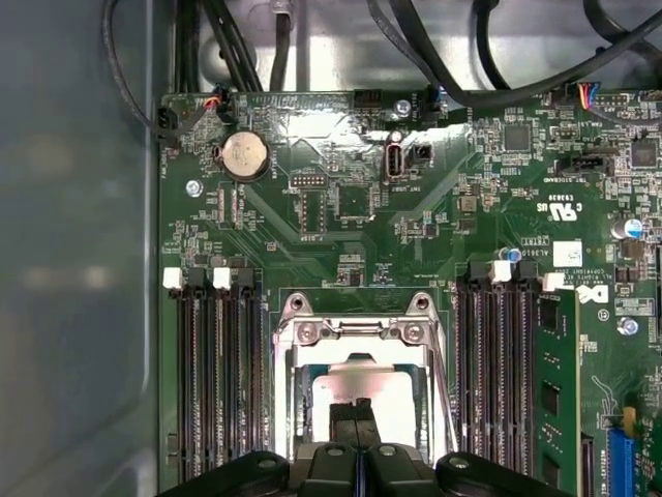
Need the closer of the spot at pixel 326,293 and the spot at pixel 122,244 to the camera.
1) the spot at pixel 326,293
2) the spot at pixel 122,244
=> 2
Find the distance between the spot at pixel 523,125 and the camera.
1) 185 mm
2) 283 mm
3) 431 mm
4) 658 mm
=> 1
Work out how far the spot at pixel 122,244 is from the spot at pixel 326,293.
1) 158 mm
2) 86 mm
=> 2
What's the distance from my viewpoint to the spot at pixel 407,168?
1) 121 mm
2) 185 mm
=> 2
